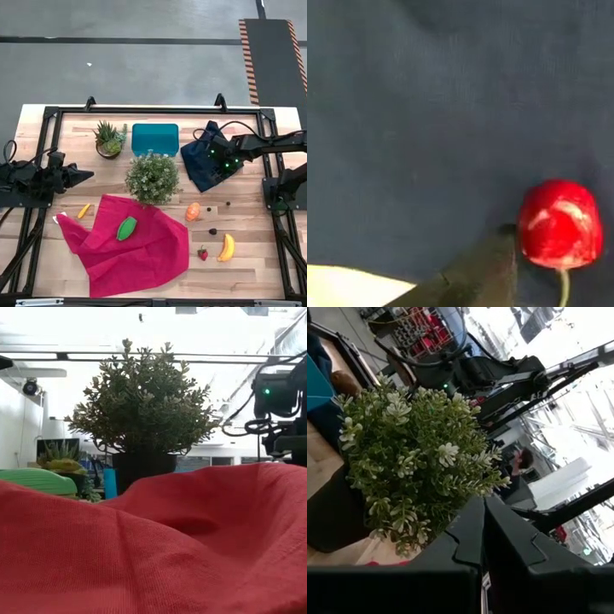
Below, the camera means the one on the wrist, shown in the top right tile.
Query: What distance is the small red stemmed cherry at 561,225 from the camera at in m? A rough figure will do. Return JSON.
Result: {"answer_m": 0.09}
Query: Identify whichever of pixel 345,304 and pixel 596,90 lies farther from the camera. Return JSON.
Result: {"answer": "pixel 345,304"}
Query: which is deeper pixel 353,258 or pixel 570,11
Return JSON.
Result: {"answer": "pixel 353,258"}
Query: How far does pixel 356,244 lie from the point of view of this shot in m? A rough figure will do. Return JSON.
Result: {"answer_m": 0.13}
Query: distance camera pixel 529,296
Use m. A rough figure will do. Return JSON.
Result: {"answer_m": 0.12}
